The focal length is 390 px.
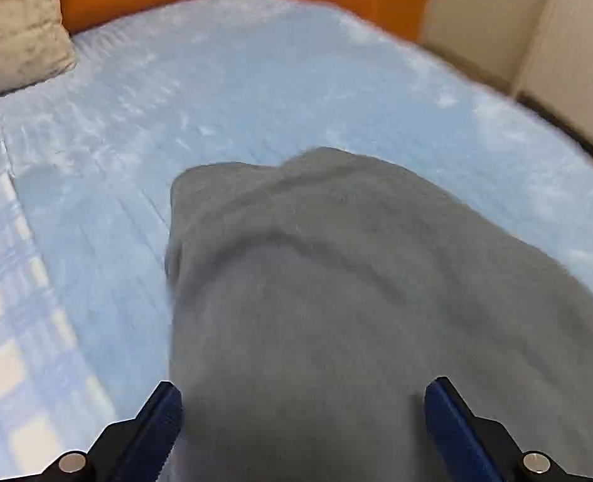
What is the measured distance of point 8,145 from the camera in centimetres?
33.2

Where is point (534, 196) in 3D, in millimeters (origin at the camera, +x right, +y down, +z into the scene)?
(205, -44, 288)

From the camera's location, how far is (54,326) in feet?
0.61

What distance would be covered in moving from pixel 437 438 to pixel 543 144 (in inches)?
14.96

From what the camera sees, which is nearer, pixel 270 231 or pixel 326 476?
pixel 326 476

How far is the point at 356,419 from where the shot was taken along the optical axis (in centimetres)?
10.8

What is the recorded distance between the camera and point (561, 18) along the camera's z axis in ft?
3.19

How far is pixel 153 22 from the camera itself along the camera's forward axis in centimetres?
59.9

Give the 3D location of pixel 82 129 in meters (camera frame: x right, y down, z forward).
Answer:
(-0.222, -0.122, 0.347)

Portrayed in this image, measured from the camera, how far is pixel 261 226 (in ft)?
0.51

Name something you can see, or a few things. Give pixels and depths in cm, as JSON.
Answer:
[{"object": "grey garment", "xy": [359, 354], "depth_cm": 12.2}]

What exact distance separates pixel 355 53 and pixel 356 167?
1.146ft

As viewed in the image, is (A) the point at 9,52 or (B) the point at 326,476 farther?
(A) the point at 9,52

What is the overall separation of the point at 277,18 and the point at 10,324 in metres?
0.58

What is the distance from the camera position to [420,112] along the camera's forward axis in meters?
0.35

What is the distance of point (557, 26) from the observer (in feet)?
3.30

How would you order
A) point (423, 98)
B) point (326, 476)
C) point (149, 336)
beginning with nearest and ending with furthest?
point (326, 476) → point (149, 336) → point (423, 98)

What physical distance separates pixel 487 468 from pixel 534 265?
4.78 inches
